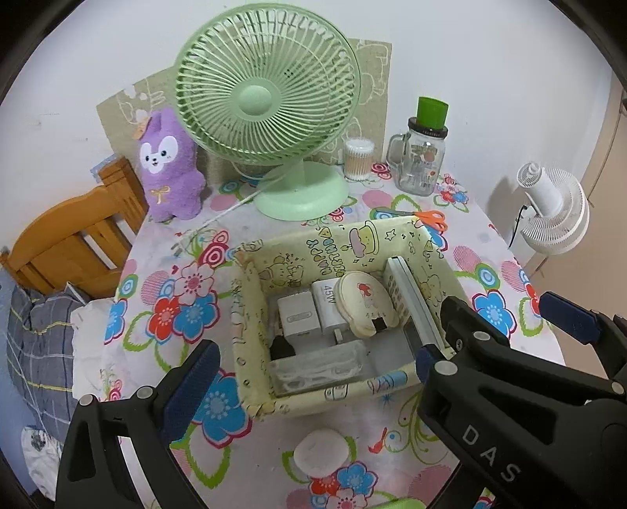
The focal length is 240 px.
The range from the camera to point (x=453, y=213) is 38.5 cm.
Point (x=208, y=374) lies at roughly 9.6 cm from the camera.
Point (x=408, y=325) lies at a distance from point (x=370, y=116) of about 41.4 cm.
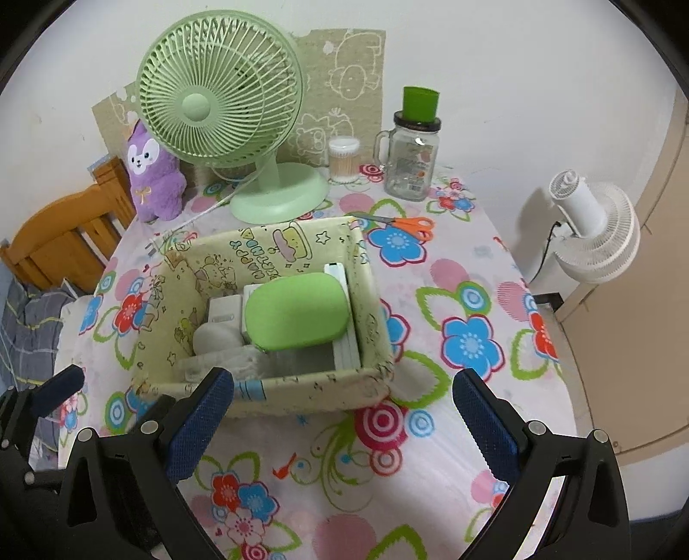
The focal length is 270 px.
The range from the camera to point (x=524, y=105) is 35.7 cm.
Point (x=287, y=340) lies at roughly 21.0 cm from the camera.
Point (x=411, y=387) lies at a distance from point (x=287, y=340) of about 12.7 cm.
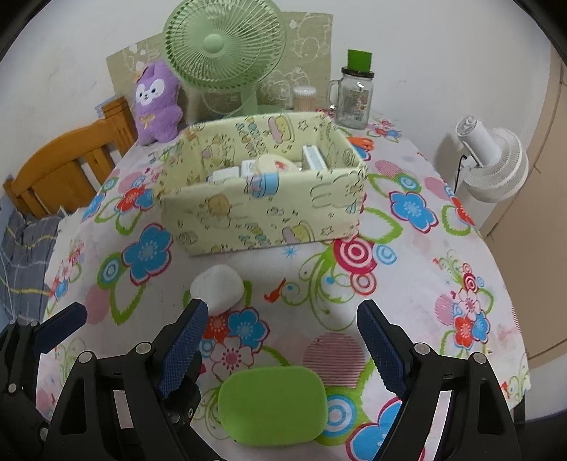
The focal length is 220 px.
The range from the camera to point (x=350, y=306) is 20.2 cm.
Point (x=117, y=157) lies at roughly 56.0 cm from the camera.
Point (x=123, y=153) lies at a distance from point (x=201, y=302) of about 66.1 cm.
